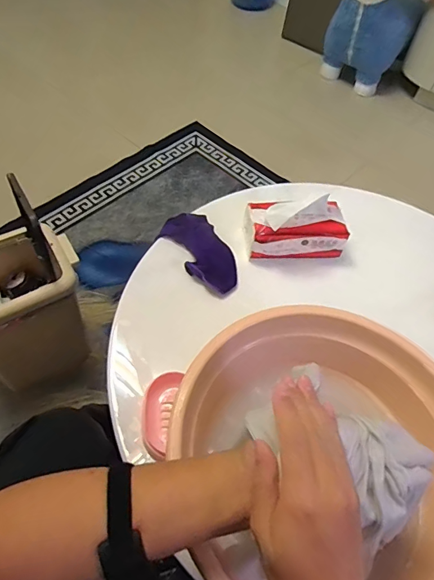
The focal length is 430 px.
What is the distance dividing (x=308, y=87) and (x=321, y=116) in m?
0.334

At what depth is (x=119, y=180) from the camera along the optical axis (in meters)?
1.486

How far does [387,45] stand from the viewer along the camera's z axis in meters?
1.803

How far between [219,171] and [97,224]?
0.511 meters

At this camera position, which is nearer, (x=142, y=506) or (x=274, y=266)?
(x=142, y=506)

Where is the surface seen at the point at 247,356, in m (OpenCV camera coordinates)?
(0.042, 0.091, 0.609)

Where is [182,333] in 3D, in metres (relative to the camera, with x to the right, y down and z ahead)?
(-0.063, 0.078, 0.779)

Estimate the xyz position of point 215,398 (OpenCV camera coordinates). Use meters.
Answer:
(-0.003, 0.146, 0.594)

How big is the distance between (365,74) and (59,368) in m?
1.804

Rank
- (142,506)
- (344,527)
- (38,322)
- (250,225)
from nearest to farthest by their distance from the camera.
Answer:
1. (344,527)
2. (142,506)
3. (250,225)
4. (38,322)

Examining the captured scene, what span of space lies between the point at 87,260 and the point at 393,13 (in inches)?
62.46

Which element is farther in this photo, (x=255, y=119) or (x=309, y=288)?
(x=255, y=119)

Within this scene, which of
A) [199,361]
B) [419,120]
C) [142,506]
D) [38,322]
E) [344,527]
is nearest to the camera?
[344,527]

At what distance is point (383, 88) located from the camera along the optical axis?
1.990 m

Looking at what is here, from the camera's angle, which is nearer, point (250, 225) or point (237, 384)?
point (237, 384)

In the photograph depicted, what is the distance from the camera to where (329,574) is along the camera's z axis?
0.324m

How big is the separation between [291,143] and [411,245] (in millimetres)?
1099

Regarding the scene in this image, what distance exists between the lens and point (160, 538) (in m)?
0.369

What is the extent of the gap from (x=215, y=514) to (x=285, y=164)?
1504mm

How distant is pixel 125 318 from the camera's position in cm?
73.3

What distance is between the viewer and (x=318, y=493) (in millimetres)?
327

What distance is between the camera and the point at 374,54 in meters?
1.827

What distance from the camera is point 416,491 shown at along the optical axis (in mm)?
422
